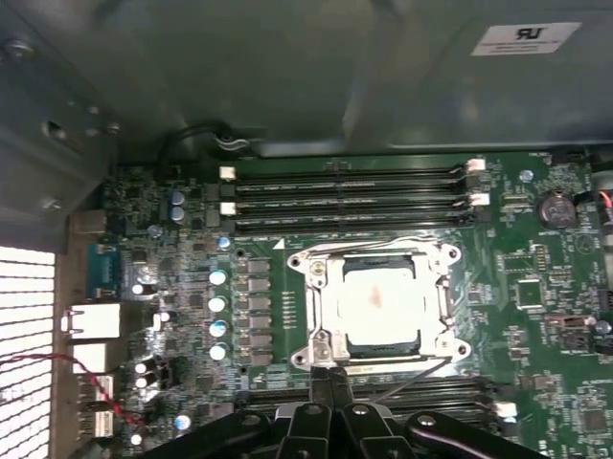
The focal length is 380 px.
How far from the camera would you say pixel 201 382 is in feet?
0.696

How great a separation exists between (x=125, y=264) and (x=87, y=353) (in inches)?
2.11

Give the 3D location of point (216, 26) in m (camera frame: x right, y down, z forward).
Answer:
(-0.028, -0.066, 0.119)

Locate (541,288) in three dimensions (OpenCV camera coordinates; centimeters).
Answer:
(14.2, 3.3, 22.6)

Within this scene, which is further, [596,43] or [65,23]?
[596,43]

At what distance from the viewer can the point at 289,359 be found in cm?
21.5

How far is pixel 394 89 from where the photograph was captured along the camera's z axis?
0.162 meters

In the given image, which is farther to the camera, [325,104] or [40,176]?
[325,104]

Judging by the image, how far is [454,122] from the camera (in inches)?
7.81

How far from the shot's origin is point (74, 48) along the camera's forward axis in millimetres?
123

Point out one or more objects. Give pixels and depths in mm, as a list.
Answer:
- small square silvery-grey cpu (382, 304): 214 mm
- thin dark-silver metal cpu cover (442, 288): 218 mm
- green circuit board (536, 316): 224 mm

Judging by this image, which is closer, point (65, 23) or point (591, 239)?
point (65, 23)

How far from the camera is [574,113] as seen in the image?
0.629ft

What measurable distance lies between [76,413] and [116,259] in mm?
82

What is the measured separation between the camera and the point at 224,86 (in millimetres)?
155

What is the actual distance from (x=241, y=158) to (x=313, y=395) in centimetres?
14.7

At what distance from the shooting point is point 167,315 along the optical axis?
0.670 feet

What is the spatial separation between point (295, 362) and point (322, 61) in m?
0.157
